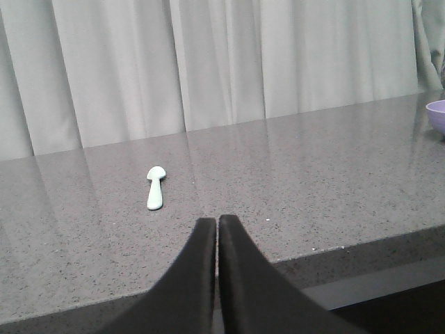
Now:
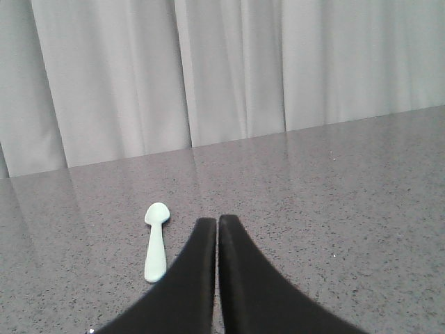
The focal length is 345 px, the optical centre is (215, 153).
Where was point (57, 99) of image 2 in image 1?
[74, 91]
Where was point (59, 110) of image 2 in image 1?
[76, 99]
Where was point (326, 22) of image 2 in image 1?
[298, 26]
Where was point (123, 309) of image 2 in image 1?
[133, 223]
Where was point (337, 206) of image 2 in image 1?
[289, 166]
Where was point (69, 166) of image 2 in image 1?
[84, 146]
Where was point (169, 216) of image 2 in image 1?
[165, 175]
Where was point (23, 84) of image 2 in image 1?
[47, 78]
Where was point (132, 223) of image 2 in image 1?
[137, 180]
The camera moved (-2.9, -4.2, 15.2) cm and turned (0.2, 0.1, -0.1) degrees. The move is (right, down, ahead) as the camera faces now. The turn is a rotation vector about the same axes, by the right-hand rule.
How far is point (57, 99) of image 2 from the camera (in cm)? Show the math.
In image 1: (74, 91)
Lens distortion: small
Without the rotation = (74, 91) rotated by (-0.2, -0.1, 0.1) degrees = (73, 92)
Parallax in x = 73 - 57 = 16 px
Pixels from centre = 73 - 215 = -142 px
Depth = (focal length × move right - pixels from centre × move ahead) / parallax = (345 × (-2.9) - (-142) × 15.2) / 16 = (-1000.5 - (-2158.4)) / 16 = 1157.9 / 16 = 72.4 cm
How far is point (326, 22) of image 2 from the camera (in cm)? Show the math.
In image 1: (298, 26)
Lens distortion: small
Without the rotation = (298, 26) rotated by (-0.2, -0.1, 0.1) degrees = (297, 28)
Parallax in x = 297 - 326 = -29 px
Pixels from centre = 297 - 215 = 82 px
Depth = (focal length × move right - pixels from centre × move ahead) / parallax = (345 × (-2.9) - 82 × 15.2) / (-29) = (-1000.5 - 1246.4) / (-29) = -2246.9 / (-29) = 77.5 cm
